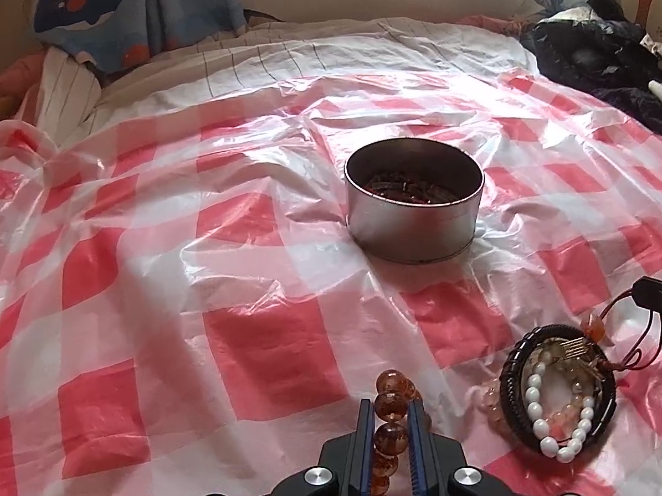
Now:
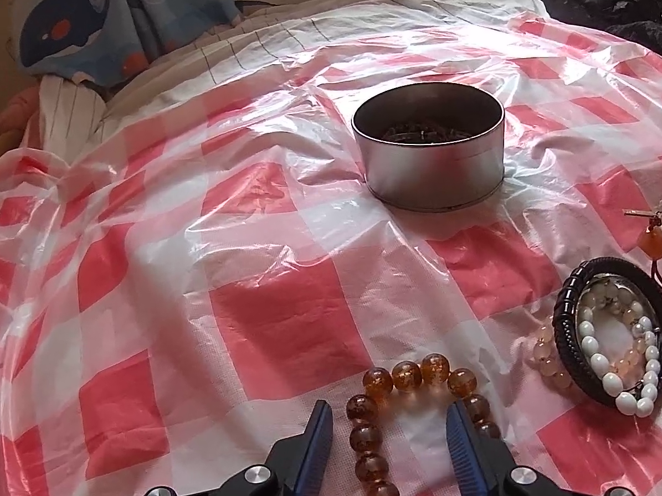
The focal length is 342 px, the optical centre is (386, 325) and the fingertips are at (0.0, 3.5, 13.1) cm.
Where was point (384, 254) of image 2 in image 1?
[362, 301]
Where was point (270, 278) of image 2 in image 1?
[260, 308]
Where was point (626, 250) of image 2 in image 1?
[575, 314]
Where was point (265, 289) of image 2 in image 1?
[255, 318]
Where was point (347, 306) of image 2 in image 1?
[328, 341]
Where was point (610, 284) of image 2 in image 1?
[558, 345]
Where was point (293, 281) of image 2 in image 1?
[281, 314]
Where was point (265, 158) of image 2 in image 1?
[257, 188]
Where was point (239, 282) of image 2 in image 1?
[232, 308]
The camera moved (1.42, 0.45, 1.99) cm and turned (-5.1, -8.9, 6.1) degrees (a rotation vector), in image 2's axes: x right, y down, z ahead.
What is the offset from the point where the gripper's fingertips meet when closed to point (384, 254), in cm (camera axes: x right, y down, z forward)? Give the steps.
Match in image 1: (362, 301)
Lens distortion: small
With the camera's turn undone = (362, 301) rotated by (5.1, 8.9, -6.1) degrees = (411, 270)
Disparity in x = 411 - 384 = 27 px
Pixels from centre = 411 - 386 = 25 px
Depth = (focal length * move right - pixels from centre * move ahead) / disparity = (342 * 1.42 - 25 * 1.99) / 27 = (485.64 - 49.75) / 27 = 435.89 / 27 = 16.1 cm
Right of the camera = (x - centre x) * depth / focal length = (384 - 386) * 16.1 / 342 = -0.1 cm
Down from the camera = (y - centre y) * depth / focal length = (254 - 325) * 16.1 / 342 = -3.3 cm
Offset = (right, down, depth) - fingertips = (-0.1, -3.3, 16.1) - (0.0, 3.5, 13.1) = (-0.1, -6.8, 3.0) cm
Between the fingers? no
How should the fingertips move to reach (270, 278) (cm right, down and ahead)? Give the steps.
Match in image 1: (260, 308)
Lens distortion: small
With the camera's turn undone = (260, 308) rotated by (5.1, 8.9, -6.1) degrees = (314, 289)
Disparity in x = 314 - 270 = 44 px
Pixels from centre = 314 - 386 = -72 px
Depth = (focal length * move right - pixels from centre * move ahead) / disparity = (342 * 1.42 - (-72) * 1.99) / 44 = (485.64 - (-143.28)) / 44 = 628.92 / 44 = 14.3 cm
Right of the camera ≈ -5.1 cm
Down from the camera ≈ -2.1 cm
Offset = (right, down, depth) - fingertips = (-5.1, -2.1, 14.3) - (0.0, 3.5, 13.1) = (-5.1, -5.6, 1.2) cm
Between the fingers? no
